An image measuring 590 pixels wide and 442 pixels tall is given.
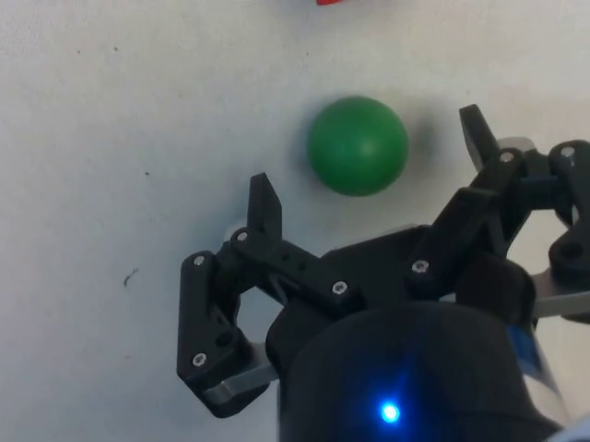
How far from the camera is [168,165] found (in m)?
0.273

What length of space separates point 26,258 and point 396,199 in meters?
0.201

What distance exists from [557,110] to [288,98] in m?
0.126

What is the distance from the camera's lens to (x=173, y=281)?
0.320m

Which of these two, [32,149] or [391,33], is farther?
[32,149]

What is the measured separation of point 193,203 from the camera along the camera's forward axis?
288 millimetres

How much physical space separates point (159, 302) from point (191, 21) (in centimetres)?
16.6

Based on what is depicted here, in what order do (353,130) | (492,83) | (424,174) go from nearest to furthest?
(353,130)
(492,83)
(424,174)

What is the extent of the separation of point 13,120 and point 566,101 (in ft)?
0.831

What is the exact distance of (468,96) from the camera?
258 millimetres

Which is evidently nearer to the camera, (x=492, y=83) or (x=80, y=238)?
(x=492, y=83)

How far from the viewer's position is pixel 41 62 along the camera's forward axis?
0.241m

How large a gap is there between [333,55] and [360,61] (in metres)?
0.012

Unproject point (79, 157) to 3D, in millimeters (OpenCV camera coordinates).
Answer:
(-104, -35, 269)

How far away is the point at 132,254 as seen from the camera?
30.7 cm

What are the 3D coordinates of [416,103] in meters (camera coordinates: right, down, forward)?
(0.055, -0.059, 0.259)

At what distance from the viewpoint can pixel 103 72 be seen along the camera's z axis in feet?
0.801

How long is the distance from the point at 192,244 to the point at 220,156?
58 millimetres

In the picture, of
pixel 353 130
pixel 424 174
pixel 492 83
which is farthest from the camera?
pixel 424 174

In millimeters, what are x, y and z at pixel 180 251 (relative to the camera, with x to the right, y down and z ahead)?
(-64, 11, 307)

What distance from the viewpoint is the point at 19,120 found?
0.256 meters

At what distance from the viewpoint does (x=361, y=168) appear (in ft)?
0.770
